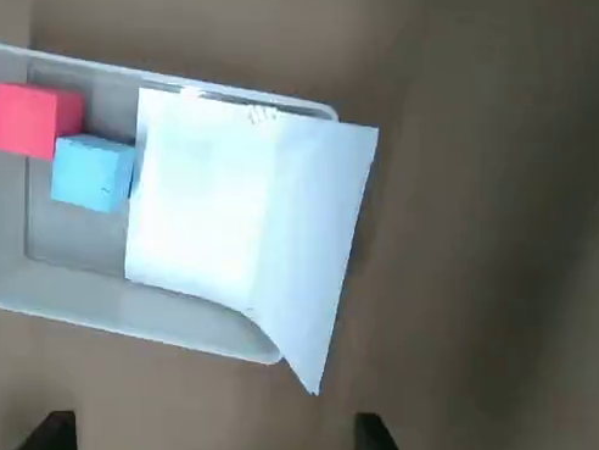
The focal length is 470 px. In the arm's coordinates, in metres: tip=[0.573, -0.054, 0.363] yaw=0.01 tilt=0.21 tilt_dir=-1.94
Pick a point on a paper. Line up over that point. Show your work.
Paper: pixel (245, 204)
Where the gripper would land: (268, 204)
Error right in the picture ≈ -0.024 m
Error up in the picture ≈ 0.000 m
Picture right, in the arm's axes = (cos(yaw), sin(yaw)) = (cos(0.01), sin(0.01)) = (1.000, 0.010)
Picture up, in the arm's axes = (-sin(yaw), cos(yaw)) = (-0.010, 1.000)
Move = error right × picture right + error up × picture up = -0.024 × (1.000, 0.010) + 0.000 × (-0.010, 1.000) = (-0.024, 0.000) m
Target = tip + move = (0.573, -0.054) + (-0.024, 0.000) = (0.549, -0.054) m
Distance to move = √((-0.024)² + 0.000²) = 0.024 m
Lined up before moving (within 0.02 m)? 0.024 ≥ 0.02, so no
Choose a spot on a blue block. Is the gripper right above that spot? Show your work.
Blue block: pixel (93, 167)
Where the gripper would land: (268, 204)
Error right in the picture ≈ -0.163 m
Error up in the picture ≈ 0.046 m
Picture right, in the arm's axes = (cos(yaw), sin(yaw)) = (cos(0.01), sin(0.01)) = (1.000, 0.010)
Picture up, in the arm's axes = (-sin(yaw), cos(yaw)) = (-0.010, 1.000)
Move = error right × picture right + error up × picture up = -0.163 × (1.000, 0.010) + 0.046 × (-0.010, 1.000) = (-0.163, 0.044) m
Target = tip + move = (0.573, -0.054) + (-0.163, 0.044) = (0.410, -0.010) m
Distance to move = √((-0.163)² + 0.044²) = 0.169 m
Lined up (within 0.02 m)? 0.169 ≥ 0.02, so no
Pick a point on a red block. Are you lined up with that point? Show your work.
Red block: pixel (31, 114)
Where the gripper would land: (268, 204)
Error right in the picture ≈ -0.216 m
Error up in the picture ≈ 0.094 m
Picture right, in the arm's axes = (cos(yaw), sin(yaw)) = (cos(0.01), sin(0.01)) = (1.000, 0.010)
Picture up, in the arm's axes = (-sin(yaw), cos(yaw)) = (-0.010, 1.000)
Move = error right × picture right + error up × picture up = -0.216 × (1.000, 0.010) + 0.094 × (-0.010, 1.000) = (-0.217, 0.092) m
Target = tip + move = (0.573, -0.054) + (-0.217, 0.092) = (0.356, 0.038) m
Distance to move = √((-0.217)² + 0.092²) = 0.236 m
Lined up (within 0.02 m)? 0.236 ≥ 0.02, so no
